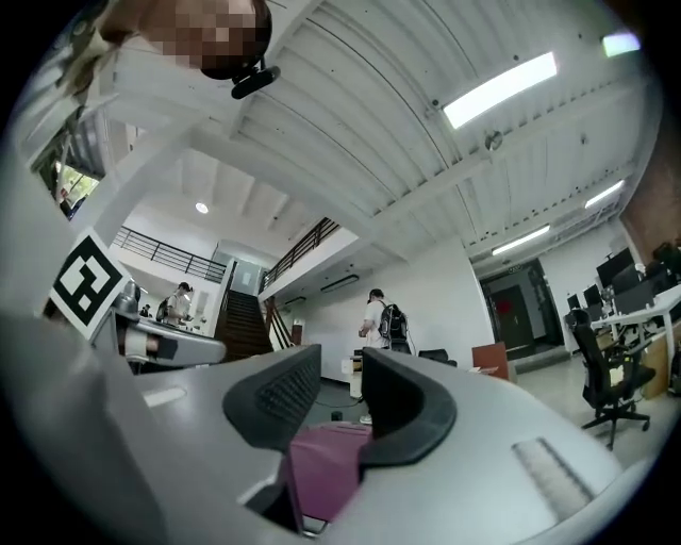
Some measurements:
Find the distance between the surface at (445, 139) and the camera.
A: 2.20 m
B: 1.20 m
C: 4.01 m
B: 1.20 m
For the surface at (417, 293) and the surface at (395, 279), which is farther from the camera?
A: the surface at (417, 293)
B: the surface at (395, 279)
B: the surface at (395, 279)
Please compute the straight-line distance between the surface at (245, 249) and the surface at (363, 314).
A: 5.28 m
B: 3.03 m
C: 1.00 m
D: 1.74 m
A: 5.28 m
